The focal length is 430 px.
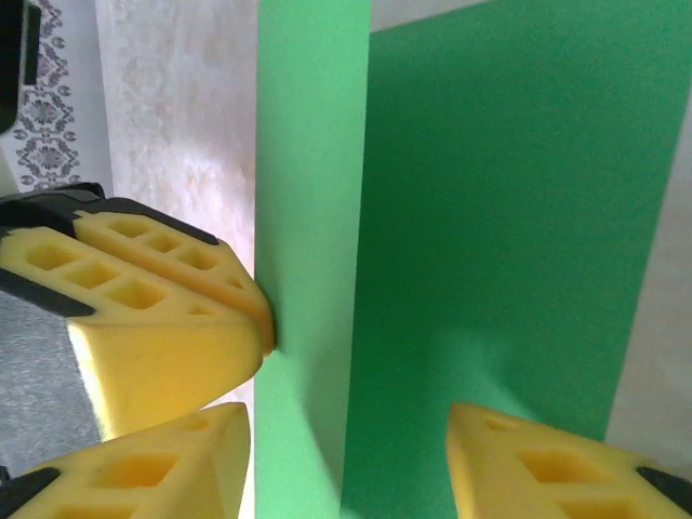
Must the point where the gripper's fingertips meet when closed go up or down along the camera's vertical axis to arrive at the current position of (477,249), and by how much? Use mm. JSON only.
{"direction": "up", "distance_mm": 39}

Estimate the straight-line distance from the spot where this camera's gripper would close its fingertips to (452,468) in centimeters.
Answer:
2.4

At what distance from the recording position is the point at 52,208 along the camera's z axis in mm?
120

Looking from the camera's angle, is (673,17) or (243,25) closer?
(673,17)

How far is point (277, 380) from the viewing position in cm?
11.4

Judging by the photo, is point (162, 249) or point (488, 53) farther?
point (162, 249)

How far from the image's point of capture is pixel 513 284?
9.5 cm

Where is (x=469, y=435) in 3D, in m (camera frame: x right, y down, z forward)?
(0.023, 0.032, 0.079)

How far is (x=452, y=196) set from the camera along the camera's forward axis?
0.344ft

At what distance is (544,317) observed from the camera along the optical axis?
0.298ft

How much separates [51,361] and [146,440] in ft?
0.104

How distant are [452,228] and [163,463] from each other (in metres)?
0.079

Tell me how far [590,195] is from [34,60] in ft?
0.500

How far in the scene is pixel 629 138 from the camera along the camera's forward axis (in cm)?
7.5

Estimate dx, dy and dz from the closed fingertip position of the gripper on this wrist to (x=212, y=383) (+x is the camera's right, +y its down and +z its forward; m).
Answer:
(-0.032, -0.007, 0.006)

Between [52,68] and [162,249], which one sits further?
[52,68]

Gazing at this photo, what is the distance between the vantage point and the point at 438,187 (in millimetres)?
108

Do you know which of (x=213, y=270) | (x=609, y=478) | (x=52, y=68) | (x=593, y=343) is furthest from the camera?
(x=52, y=68)

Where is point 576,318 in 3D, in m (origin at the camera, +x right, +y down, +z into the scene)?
(0.047, 0.011, 0.086)

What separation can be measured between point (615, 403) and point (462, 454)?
32 mm

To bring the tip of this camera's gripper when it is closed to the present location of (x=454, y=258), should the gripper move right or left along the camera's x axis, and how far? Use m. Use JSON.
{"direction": "right", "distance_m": 0.026}

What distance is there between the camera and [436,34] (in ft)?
0.344

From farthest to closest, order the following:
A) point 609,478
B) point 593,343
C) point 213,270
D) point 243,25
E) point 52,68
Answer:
point 52,68
point 243,25
point 213,270
point 593,343
point 609,478

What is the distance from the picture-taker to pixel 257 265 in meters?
0.124

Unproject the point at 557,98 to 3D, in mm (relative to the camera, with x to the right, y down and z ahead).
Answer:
(42, -33, 83)

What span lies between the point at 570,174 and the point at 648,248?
0.020 meters

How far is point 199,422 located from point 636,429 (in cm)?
8.3
